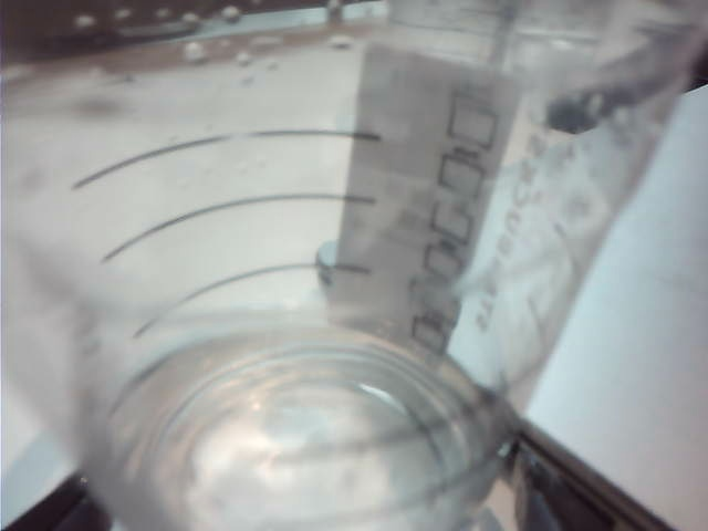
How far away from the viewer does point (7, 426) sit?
5.09 inches

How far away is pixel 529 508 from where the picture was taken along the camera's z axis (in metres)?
0.09
